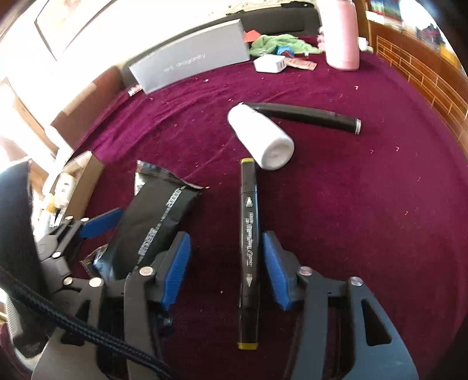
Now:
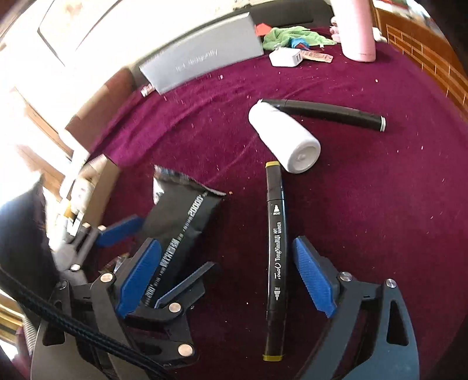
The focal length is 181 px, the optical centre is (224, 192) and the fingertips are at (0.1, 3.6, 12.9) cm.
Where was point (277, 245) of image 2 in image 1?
[249, 234]
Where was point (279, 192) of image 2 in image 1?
[252, 185]
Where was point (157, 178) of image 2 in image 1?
[139, 172]
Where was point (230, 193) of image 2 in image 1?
[207, 188]
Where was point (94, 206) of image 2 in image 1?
[76, 200]
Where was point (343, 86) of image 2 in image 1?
[323, 91]
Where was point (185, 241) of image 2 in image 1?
[162, 230]
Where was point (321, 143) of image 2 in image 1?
[294, 142]
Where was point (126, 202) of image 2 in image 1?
[109, 196]
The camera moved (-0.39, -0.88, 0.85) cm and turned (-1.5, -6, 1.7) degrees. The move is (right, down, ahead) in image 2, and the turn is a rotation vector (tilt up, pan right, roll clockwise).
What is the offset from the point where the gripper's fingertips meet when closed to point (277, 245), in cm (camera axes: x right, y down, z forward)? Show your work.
Match in image 1: (249, 234)
Lens distortion: too large to triangulate
Estimated depth ≈ 10.3 cm
Right of the camera ≈ 3.2 cm
Down from the camera ≈ 3.2 cm
Offset = (right, down, depth) - fingertips = (3.2, 3.2, 10.3) - (0.1, 3.6, 12.9) = (3.1, -0.4, -2.6) cm
Between the fingers? maybe
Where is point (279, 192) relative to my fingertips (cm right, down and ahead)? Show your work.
Match in image 1: (252, 185)
Lens distortion: small
Without the rotation = (252, 185) rotated by (1.5, 6, -1.7) degrees = (272, 179)
Shift in y = 179 - 192 = -13 px
Pixels from centre = 179 - 192 = -13 px
Depth = (focal length · move down - pixels from centre · move ahead) / shift = (181 · (-0.88) - (-13) · 0.85) / (-13) = (-159.28 - (-11.05)) / (-13) = -148.23 / (-13) = 11.4 cm
Right of the camera = (x - centre x) · depth / focal length = (279 - 224) · 11.4 / 181 = 3.5 cm
Down from the camera = (y - centre y) · depth / focal length = (192 - 192) · 11.4 / 181 = 0.0 cm
Offset = (right, down, depth) - fingertips = (3.5, 0.0, 11.4) - (0.1, 3.6, 12.9) = (3.4, -3.6, -1.5) cm
Between the fingers? no
